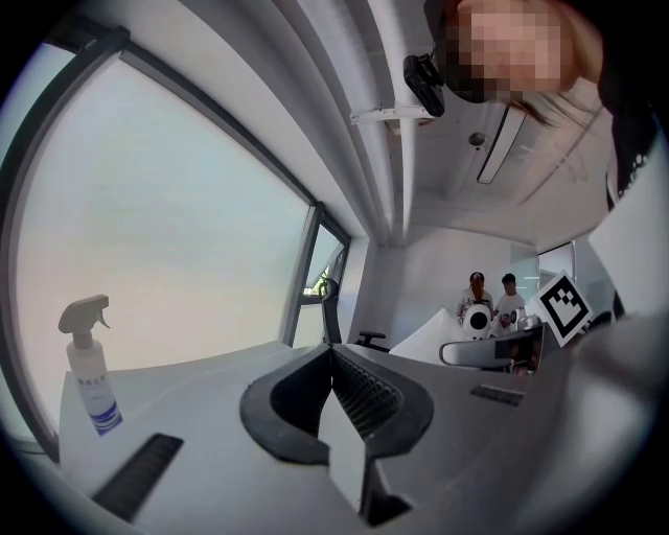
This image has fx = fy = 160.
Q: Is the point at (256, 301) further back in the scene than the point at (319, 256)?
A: no
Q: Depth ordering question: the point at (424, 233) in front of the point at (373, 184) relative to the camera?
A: no
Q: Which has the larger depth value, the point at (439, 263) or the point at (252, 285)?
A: the point at (439, 263)
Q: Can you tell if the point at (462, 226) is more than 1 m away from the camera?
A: yes
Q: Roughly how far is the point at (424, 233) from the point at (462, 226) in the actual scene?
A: approximately 0.72 m
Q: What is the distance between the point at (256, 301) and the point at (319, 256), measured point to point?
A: approximately 0.95 m
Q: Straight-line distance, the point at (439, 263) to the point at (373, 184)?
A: approximately 1.88 m
